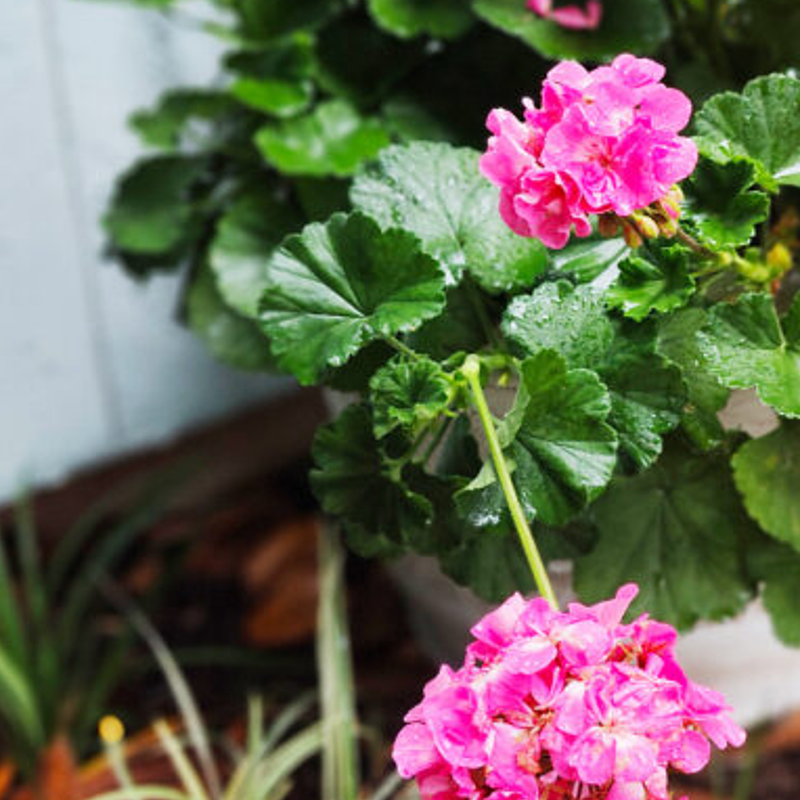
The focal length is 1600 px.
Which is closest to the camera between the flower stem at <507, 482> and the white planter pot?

flower stem

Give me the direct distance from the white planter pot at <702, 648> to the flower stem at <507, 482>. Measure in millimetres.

259

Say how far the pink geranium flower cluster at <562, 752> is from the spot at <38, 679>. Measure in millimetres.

476

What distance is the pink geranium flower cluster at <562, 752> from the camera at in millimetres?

438

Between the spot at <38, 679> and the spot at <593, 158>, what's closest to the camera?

spot at <593, 158>

